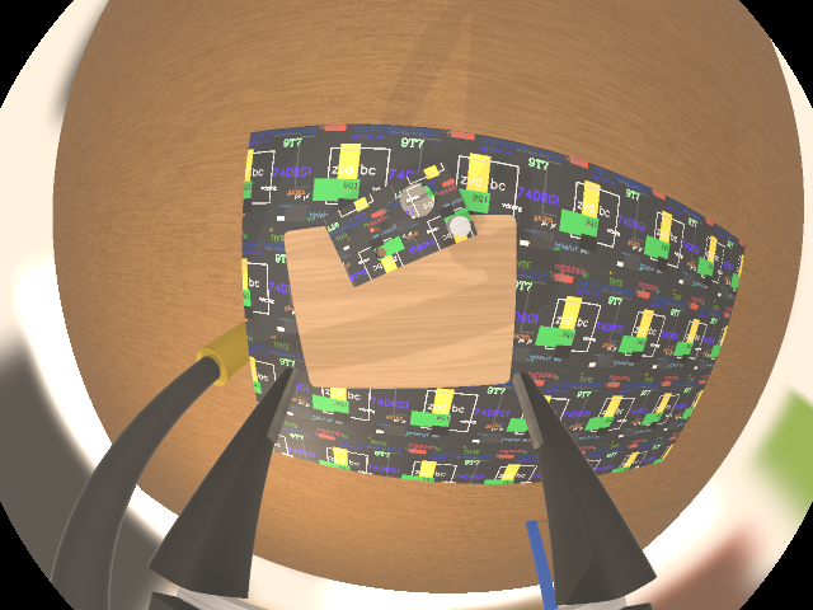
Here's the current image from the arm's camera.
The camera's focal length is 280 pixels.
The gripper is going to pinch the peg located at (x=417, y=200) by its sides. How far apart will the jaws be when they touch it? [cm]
4.7
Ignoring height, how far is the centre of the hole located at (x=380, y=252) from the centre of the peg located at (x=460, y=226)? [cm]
11.2
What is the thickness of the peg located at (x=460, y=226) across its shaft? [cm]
2.5
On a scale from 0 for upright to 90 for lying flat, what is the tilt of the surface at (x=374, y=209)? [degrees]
90
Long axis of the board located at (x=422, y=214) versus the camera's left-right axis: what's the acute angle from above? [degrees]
24
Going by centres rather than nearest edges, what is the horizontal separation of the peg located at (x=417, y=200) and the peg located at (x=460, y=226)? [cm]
6.3
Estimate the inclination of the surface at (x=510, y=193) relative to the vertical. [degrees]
90
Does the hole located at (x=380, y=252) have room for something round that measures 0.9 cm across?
yes
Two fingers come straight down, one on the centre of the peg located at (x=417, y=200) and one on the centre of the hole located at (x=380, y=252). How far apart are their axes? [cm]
9.1
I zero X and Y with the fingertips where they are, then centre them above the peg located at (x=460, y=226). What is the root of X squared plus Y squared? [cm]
6.9
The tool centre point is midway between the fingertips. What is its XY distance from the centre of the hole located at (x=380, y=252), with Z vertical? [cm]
6.1
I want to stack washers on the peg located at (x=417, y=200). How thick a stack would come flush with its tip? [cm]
0.8
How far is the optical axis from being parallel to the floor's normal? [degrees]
17
